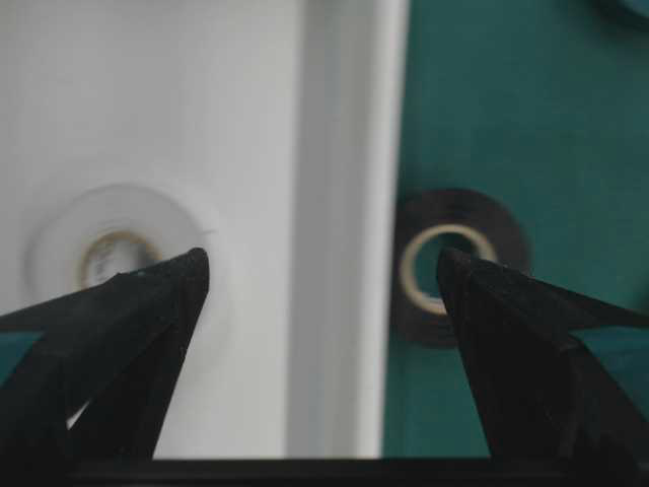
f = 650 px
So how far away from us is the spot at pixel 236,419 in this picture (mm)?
300
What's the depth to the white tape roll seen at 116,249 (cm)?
27.8
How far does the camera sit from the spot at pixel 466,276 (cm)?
14.3
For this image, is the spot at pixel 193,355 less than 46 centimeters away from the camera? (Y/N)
Y
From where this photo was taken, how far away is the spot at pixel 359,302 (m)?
0.266
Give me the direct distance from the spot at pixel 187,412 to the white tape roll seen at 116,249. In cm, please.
8.4
